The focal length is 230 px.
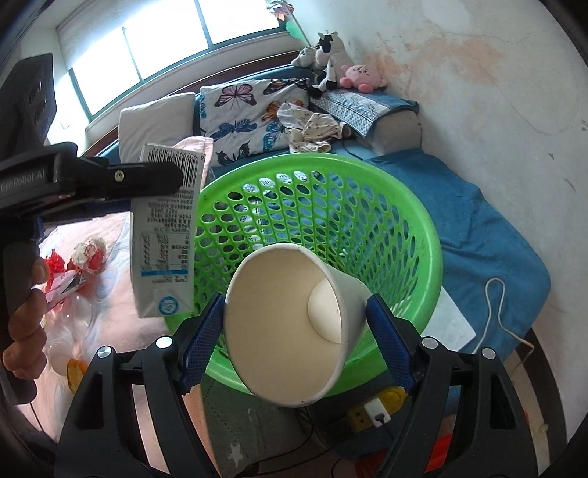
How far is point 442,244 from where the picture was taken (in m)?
0.48

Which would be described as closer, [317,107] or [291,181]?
[291,181]

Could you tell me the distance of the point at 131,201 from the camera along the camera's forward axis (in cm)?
9.6

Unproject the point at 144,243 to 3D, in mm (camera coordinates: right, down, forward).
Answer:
(-85, 3, 105)

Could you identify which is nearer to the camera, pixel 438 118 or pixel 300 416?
pixel 300 416

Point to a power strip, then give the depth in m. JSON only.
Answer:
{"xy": [371, 412], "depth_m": 0.260}

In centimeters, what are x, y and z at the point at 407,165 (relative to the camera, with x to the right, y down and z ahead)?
(39.8, -26.2, 71.8)

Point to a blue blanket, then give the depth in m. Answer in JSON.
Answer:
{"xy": [478, 235], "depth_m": 0.467}

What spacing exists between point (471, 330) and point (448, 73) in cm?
75.3

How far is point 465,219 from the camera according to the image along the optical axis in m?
0.51

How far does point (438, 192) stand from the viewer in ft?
1.97

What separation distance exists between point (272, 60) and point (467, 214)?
4.907ft

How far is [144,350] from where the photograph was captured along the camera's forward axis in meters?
0.06

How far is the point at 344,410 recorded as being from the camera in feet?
0.96

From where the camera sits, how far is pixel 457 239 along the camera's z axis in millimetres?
478

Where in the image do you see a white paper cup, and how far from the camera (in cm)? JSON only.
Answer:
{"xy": [290, 331], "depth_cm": 13.3}

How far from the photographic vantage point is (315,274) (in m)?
0.14

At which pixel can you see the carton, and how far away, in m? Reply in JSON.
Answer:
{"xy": [164, 235], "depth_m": 0.112}

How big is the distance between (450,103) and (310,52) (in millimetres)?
840

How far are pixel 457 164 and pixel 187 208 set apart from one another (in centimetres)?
85.5

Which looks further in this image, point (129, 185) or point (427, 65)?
point (427, 65)
